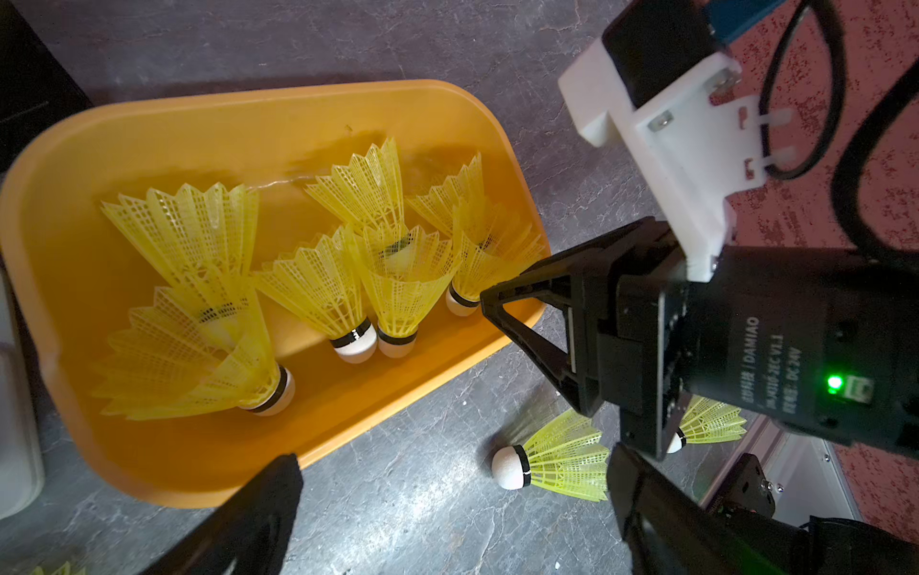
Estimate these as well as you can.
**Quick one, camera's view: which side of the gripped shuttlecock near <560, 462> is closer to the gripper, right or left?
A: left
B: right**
A: left

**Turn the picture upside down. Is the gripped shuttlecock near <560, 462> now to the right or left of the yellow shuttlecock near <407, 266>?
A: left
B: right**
A: left

